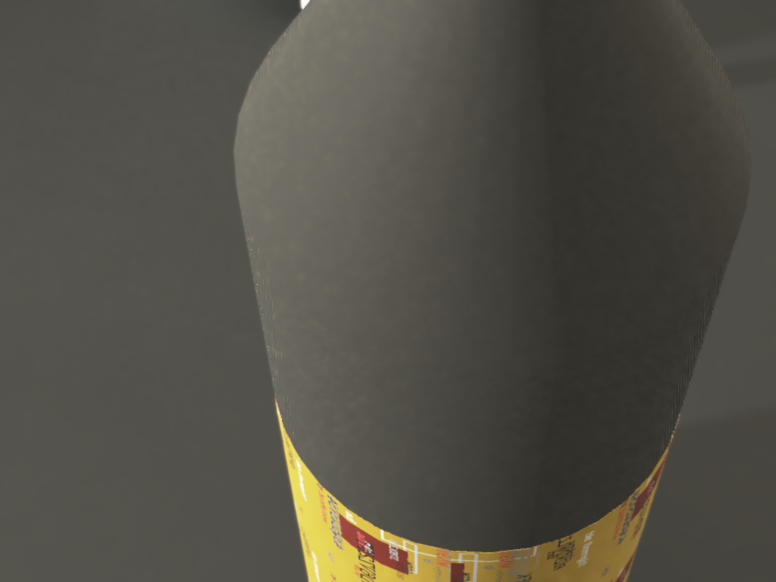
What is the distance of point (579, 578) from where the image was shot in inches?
13.06

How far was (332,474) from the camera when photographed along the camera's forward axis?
30.0cm

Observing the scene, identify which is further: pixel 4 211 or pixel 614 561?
pixel 4 211

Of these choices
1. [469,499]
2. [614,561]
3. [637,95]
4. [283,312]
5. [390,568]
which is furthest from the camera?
[614,561]

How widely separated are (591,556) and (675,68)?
13.1 cm

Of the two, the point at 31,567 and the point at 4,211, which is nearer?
the point at 31,567

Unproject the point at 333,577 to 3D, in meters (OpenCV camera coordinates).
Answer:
(-0.013, 0.067, 0.356)

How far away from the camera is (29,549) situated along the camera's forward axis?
47.0 cm

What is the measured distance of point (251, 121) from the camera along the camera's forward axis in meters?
0.25

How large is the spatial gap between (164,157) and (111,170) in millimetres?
19

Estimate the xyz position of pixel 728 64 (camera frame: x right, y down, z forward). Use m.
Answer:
(0.126, -0.084, 0.563)

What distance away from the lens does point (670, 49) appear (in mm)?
226

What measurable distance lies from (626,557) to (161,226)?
0.784 ft

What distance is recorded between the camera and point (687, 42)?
0.23m

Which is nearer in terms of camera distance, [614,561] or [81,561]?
[614,561]

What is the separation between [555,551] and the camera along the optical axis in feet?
1.01

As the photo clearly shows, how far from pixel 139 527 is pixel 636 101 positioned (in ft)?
0.97

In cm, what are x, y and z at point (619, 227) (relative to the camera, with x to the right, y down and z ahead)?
(3.5, -1.0, 22.8)

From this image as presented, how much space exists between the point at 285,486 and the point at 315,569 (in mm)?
106

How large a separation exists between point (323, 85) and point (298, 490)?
0.438 ft

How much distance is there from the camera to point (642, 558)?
464 mm

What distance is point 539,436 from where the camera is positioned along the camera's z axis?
25.9 cm

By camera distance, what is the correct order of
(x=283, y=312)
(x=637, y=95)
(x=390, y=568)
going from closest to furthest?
(x=637, y=95)
(x=283, y=312)
(x=390, y=568)
